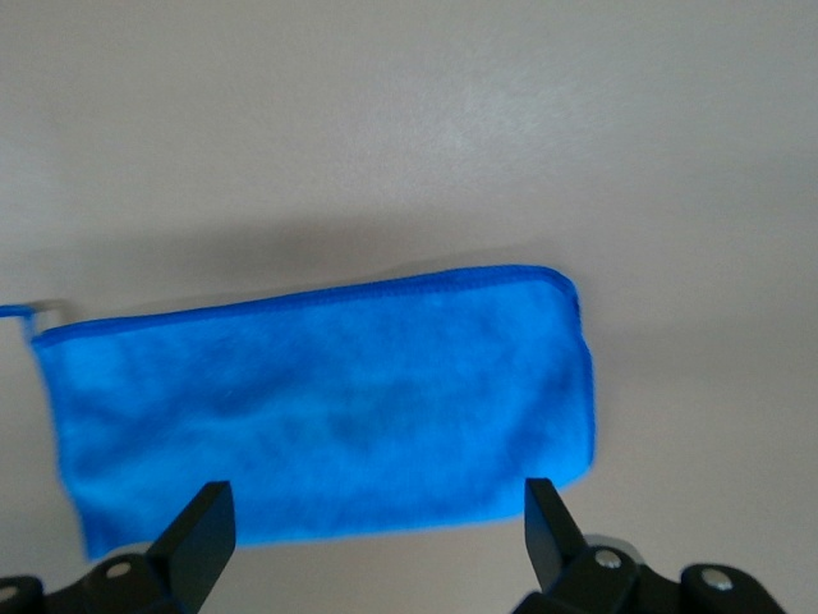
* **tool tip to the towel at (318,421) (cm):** 12.4
